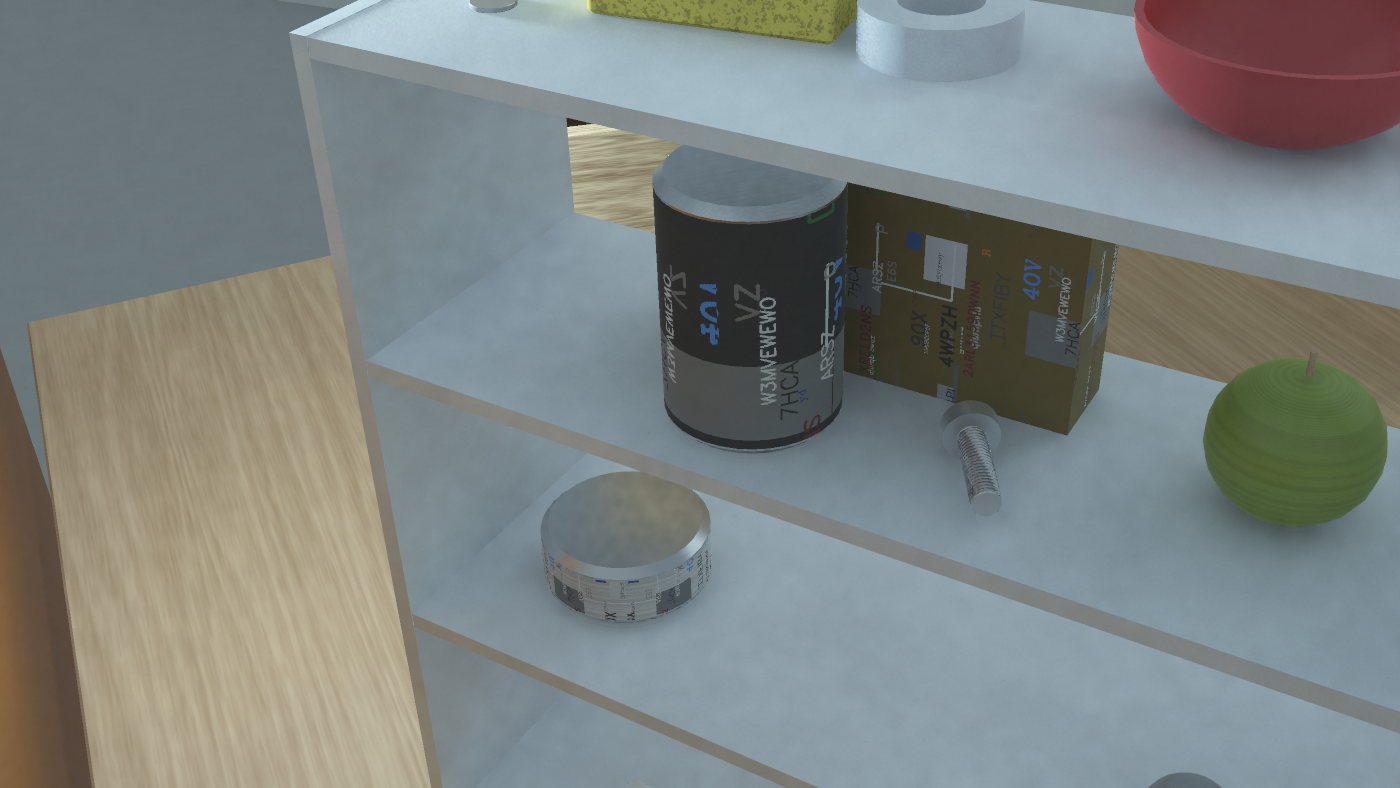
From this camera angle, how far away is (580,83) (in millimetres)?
552

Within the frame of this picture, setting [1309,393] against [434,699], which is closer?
[1309,393]

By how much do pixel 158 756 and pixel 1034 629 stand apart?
51.6cm

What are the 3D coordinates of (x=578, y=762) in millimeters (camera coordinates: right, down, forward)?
(-69, 210, 879)

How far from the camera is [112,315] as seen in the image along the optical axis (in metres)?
1.331

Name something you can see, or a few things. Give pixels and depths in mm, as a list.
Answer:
- bolt [974, 450]: 585 mm

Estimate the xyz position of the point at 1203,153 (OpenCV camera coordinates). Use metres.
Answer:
(0.160, -0.076, 0.489)

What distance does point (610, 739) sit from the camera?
89.3 cm

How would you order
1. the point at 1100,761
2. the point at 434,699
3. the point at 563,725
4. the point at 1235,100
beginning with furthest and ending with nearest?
1. the point at 563,725
2. the point at 434,699
3. the point at 1100,761
4. the point at 1235,100

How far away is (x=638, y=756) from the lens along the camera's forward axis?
881 millimetres

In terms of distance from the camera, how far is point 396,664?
0.963 metres

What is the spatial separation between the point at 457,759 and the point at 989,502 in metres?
0.398

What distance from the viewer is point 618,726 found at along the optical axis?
0.901m

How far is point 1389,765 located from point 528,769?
1.480 ft

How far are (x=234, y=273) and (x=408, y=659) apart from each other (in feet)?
8.194

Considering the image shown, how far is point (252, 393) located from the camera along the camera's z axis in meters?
1.223

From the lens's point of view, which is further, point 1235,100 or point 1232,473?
point 1232,473

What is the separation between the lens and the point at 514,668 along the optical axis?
74.2 centimetres
